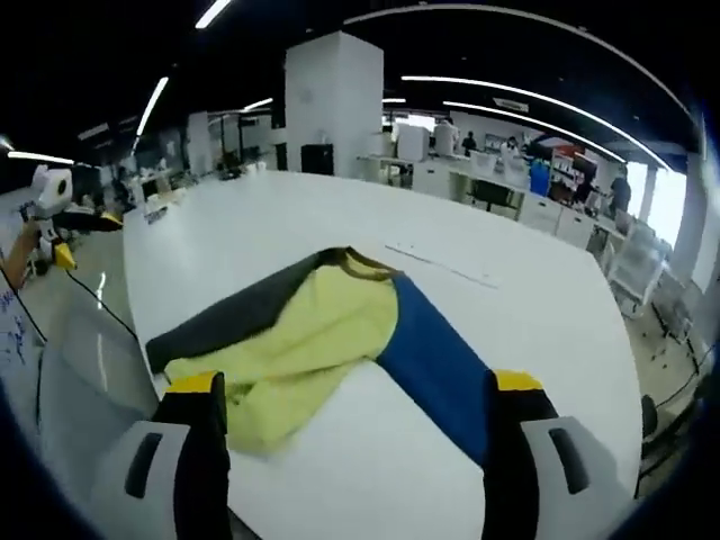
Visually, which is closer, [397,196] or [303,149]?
[397,196]

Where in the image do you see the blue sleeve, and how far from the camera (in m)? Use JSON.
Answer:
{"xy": [433, 360], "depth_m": 0.304}

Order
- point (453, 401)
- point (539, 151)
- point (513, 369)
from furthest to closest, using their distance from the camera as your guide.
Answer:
1. point (539, 151)
2. point (513, 369)
3. point (453, 401)

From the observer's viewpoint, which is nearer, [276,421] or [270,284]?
[276,421]

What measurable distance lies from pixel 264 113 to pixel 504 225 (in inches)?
289.04

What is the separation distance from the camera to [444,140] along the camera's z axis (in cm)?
351.2

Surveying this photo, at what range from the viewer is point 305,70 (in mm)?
2344

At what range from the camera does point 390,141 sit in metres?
2.493

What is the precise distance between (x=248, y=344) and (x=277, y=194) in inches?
34.75

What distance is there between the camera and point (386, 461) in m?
0.190

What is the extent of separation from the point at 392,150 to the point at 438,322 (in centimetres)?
265.8

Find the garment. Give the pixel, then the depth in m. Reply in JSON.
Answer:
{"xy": [304, 326], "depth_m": 0.351}

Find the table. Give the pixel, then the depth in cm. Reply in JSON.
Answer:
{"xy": [529, 304], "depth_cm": 40.6}

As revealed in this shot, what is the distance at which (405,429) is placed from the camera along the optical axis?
224mm

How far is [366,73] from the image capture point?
2453mm

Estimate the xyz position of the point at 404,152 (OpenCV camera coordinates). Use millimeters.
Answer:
(527, -1277, 2317)

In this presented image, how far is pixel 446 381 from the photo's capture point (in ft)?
0.898

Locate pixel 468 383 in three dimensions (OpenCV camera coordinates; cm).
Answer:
(15.2, 15.1, 26.9)

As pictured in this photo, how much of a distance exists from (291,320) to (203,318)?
16.5 cm

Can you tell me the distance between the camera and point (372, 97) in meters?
2.750
